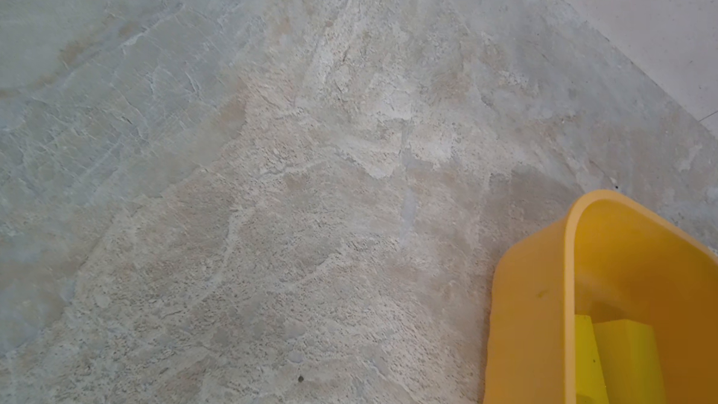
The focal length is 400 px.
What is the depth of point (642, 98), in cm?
41.1
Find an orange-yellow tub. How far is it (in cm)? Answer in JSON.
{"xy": [607, 265], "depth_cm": 26.9}
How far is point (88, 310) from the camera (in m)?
0.159
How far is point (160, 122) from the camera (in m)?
0.193
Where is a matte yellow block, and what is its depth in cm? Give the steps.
Pixel: (627, 348)
Edge pixels: (605, 381), (661, 370)
Size in the image = √((661 - 605)² + (381 - 370)²) = 57 px
Physical size ≈ 3.6 cm
Distance = focal length × physical size / size in the image = 400 × 3.6 / 57 = 25.3 cm
